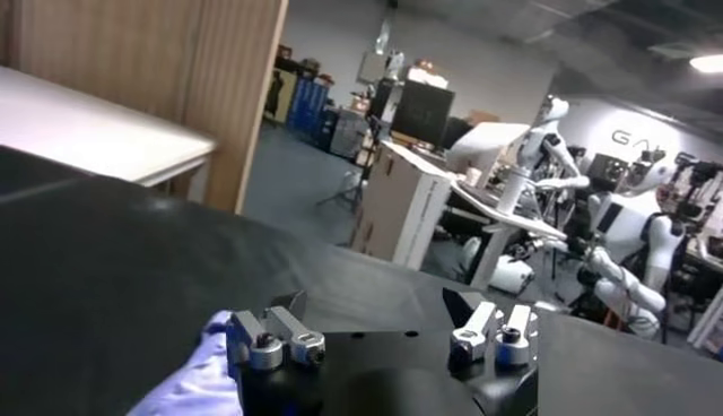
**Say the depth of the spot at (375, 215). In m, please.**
Roughly 1.637 m

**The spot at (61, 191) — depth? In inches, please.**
Roughly 19.5 in

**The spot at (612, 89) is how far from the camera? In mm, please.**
Roughly 5848 mm

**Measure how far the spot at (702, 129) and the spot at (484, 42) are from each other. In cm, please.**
Roughly 359.3 cm

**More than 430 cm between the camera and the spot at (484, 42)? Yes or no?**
Yes

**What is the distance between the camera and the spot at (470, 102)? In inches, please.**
Roughly 249.0 in

